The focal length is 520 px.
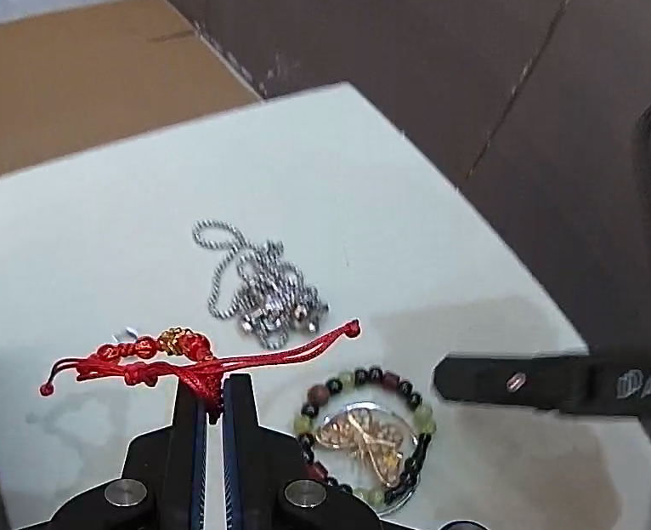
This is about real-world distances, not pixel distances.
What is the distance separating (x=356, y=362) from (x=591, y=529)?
0.514ft

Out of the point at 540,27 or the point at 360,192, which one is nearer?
the point at 360,192

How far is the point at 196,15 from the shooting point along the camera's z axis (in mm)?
1136

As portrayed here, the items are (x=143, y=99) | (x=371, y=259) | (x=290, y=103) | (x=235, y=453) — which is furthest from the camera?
(x=143, y=99)

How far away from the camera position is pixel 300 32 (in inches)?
35.22

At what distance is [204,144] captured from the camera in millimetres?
290

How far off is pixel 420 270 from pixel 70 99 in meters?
0.885

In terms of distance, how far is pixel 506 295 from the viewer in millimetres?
288

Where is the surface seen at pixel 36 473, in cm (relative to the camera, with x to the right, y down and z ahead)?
(-10.4, 8.0, 16.3)

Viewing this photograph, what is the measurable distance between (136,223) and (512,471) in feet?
0.725

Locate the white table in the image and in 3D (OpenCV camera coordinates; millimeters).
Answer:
(70, 258), at (-117, -3, 222)

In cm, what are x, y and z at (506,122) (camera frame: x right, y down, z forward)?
(24.8, -18.2, 65.2)

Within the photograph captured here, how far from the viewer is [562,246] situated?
0.647 m

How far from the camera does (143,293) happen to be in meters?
0.225

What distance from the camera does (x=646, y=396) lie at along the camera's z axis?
4.47 inches

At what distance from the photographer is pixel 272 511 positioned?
0.077 meters

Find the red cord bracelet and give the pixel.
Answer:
(180, 356)

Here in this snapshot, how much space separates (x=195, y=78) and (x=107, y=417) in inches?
38.64

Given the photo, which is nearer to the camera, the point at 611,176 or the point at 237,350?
the point at 237,350
